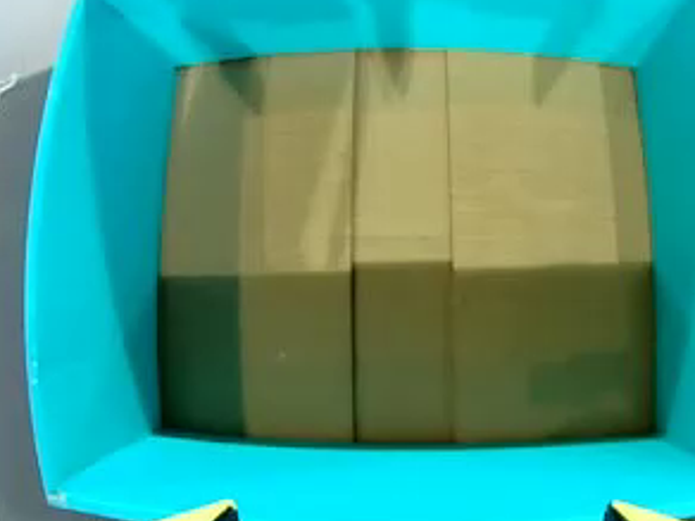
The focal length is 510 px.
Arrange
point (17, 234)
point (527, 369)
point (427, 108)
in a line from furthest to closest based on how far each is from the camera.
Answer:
point (17, 234) → point (427, 108) → point (527, 369)

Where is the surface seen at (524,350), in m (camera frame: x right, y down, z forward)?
(0.116, 0.059, 0.313)

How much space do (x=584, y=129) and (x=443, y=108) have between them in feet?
0.34

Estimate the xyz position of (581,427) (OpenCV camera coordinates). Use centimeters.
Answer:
(15.7, 11.1, 30.0)

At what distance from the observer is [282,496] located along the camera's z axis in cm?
22.9

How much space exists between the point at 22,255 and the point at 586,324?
0.47 meters

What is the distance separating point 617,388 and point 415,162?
21.0 centimetres

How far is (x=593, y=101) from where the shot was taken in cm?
32.5

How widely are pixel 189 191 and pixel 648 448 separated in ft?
1.20

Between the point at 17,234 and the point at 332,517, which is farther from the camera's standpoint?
the point at 17,234

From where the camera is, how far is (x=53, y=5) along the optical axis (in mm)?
792

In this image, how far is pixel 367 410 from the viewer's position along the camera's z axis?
0.32 meters

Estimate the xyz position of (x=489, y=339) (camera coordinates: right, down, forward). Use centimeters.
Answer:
(9.2, 5.1, 31.8)

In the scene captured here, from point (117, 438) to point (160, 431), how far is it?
0.182 feet

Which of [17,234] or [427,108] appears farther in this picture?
[17,234]

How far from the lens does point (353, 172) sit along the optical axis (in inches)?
13.53

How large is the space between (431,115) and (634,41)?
0.16m

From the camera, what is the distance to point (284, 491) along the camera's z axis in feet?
0.78

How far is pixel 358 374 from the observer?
0.33 meters

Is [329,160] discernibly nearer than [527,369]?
No

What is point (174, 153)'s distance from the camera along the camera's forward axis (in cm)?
36.6

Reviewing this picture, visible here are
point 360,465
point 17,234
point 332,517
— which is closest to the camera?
point 332,517

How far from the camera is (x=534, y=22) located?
0.30 m
